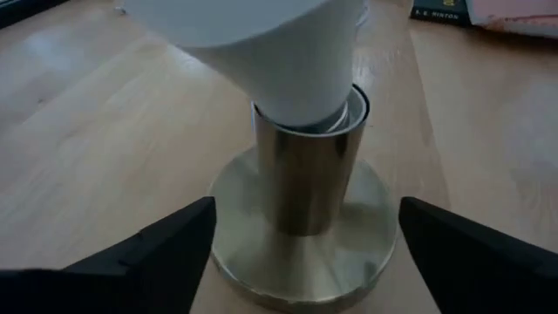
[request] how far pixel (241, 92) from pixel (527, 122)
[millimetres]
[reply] 231
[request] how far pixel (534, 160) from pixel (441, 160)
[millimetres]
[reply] 63
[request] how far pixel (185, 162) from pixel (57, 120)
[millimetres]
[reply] 115
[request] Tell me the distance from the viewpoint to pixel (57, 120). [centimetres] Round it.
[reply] 21
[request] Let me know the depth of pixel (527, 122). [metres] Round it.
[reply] 0.22
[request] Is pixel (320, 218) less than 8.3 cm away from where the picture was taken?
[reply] no
